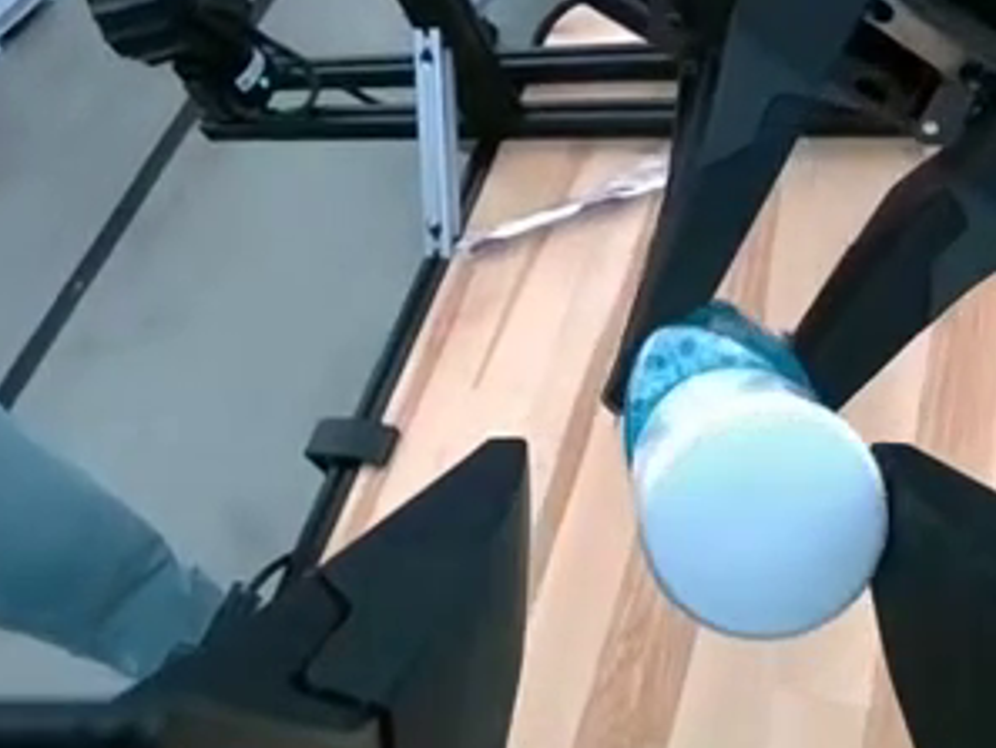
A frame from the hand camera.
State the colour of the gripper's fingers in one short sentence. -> The gripper's fingers are black.
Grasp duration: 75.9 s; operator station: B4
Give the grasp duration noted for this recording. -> 75.9 s
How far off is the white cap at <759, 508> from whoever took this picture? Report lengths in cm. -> 10 centimetres
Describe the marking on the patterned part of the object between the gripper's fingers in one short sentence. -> It has darker spots on it.
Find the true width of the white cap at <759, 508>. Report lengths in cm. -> 2 centimetres
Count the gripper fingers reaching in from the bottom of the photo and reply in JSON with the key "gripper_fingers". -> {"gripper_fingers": 2}
